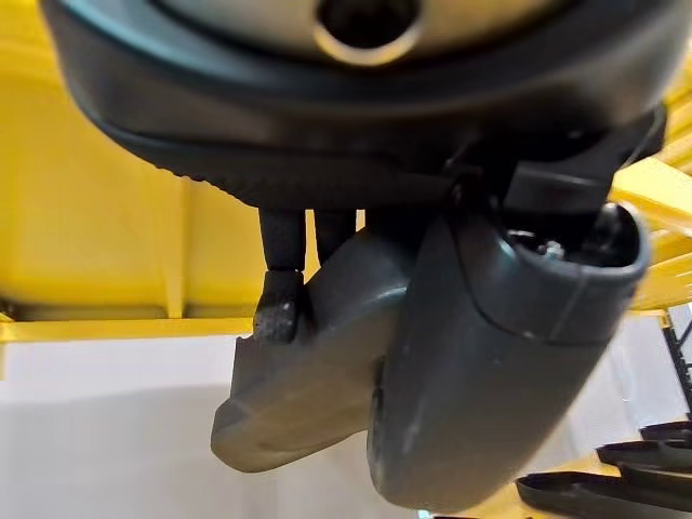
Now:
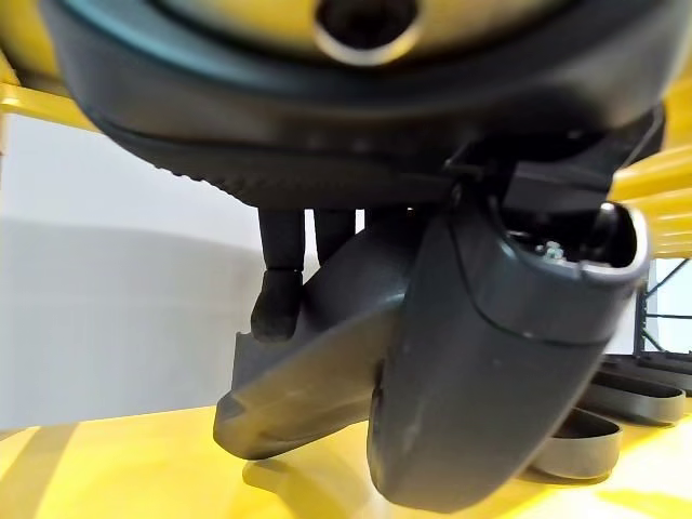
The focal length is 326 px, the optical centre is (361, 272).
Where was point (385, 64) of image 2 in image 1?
on the gripper
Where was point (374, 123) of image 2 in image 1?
on the gripper
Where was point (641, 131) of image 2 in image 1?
on the gripper
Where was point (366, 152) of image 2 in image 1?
on the gripper
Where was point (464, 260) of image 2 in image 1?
on the gripper
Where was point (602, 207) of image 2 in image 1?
on the gripper
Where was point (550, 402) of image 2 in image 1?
on the gripper
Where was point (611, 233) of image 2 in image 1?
on the gripper
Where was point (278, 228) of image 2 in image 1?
on the gripper
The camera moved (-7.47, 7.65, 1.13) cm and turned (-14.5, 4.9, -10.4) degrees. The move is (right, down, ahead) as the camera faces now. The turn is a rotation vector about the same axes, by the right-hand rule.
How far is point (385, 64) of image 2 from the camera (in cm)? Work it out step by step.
In image 1: it moves with the camera, so can't triangulate
Depth by eye ≈ 4.7 cm
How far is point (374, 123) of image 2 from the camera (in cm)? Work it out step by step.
In image 1: it moves with the camera, so can't triangulate
Depth by eye ≈ 5.2 cm
